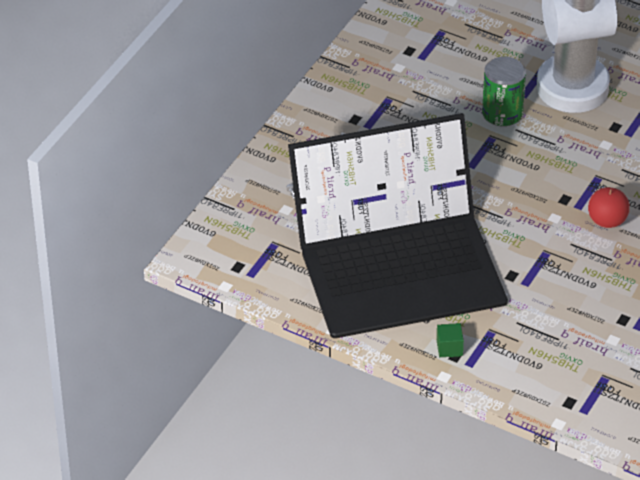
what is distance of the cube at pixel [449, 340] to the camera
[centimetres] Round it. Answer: About 458 centimetres.
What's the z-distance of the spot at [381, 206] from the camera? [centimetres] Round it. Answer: About 477 centimetres.
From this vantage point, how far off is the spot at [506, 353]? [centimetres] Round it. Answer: About 461 centimetres.
